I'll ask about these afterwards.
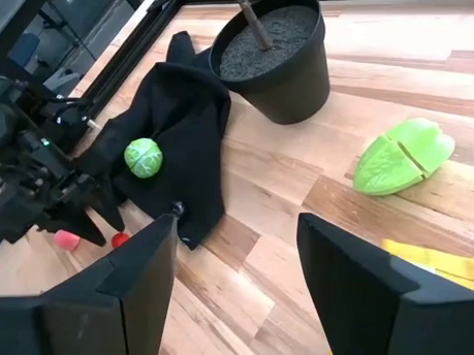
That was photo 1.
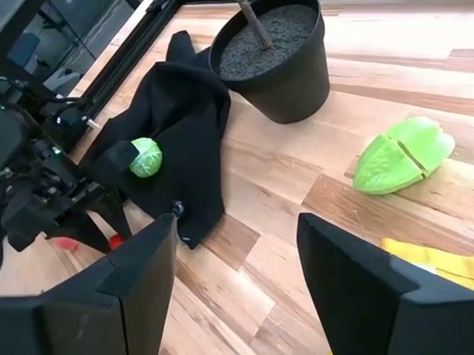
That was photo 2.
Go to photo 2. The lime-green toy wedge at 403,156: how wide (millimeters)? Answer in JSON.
{"estimate_mm": 47}
